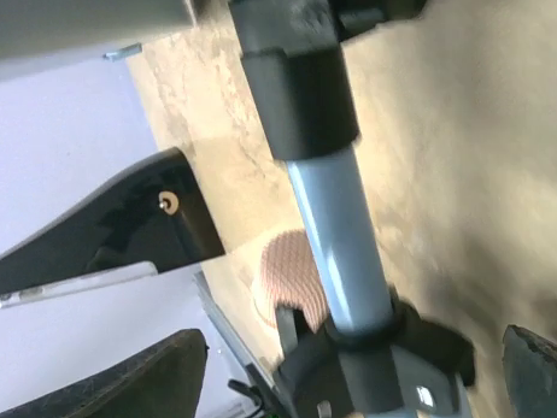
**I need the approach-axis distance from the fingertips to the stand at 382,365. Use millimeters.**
6 millimeters

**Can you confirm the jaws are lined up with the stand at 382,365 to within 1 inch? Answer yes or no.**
yes

